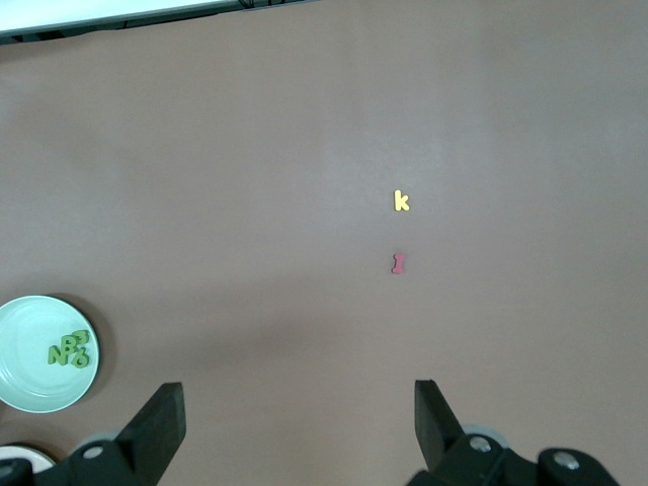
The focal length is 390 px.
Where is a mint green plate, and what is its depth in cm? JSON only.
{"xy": [44, 379], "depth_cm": 66.6}
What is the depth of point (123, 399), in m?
0.675
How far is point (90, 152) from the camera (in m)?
0.650
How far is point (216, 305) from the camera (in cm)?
66.4
